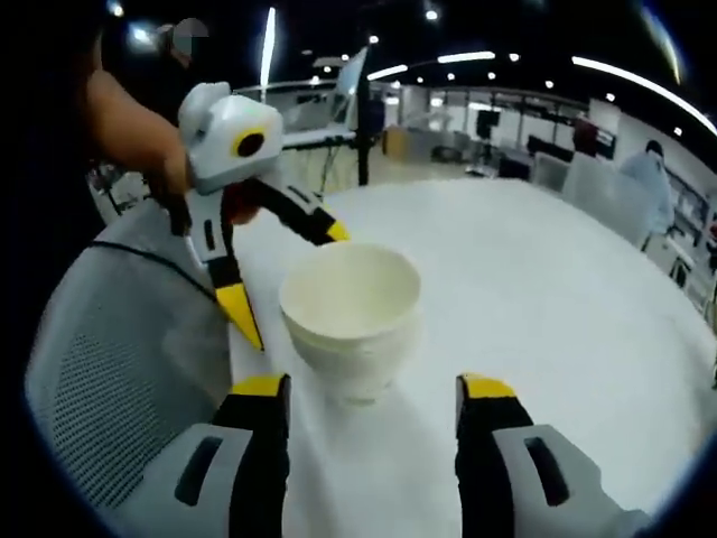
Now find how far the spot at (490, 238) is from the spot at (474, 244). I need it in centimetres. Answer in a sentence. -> Measured in 3D, the distance from the spot at (474, 244) to the spot at (490, 238) is 5.4 cm.
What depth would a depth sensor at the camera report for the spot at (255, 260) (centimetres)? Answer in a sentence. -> The camera sees the spot at (255, 260) at a depth of 33.5 cm.
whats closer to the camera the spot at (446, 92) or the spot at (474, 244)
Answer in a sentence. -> From the camera's viewpoint, the closer of the spot at (446, 92) and the spot at (474, 244) is the spot at (474, 244).
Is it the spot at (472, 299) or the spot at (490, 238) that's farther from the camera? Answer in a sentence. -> In terms of distance to the camera, between the spot at (472, 299) and the spot at (490, 238) the larger belongs to the spot at (490, 238).
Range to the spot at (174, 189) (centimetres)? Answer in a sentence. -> From the look of it, the spot at (174, 189) is 14.9 cm from the camera.
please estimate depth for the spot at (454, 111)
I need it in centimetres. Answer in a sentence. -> The camera sees the spot at (454, 111) at a depth of 443.4 cm.
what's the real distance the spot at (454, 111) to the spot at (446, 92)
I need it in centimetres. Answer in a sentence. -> The spot at (454, 111) and the spot at (446, 92) sit about 54.3 cm from each other.
